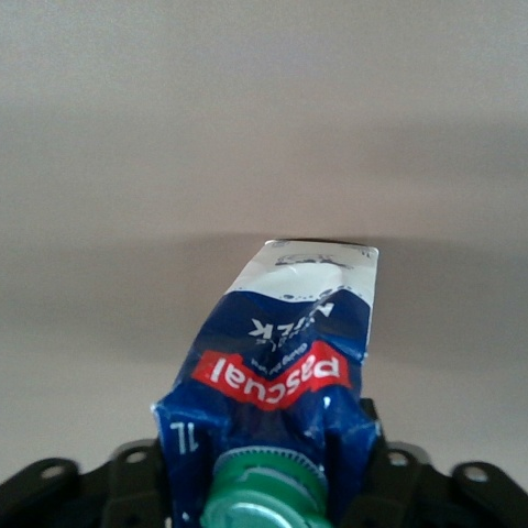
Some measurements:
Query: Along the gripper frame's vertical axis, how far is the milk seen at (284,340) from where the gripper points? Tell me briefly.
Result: Looks like 4cm up.
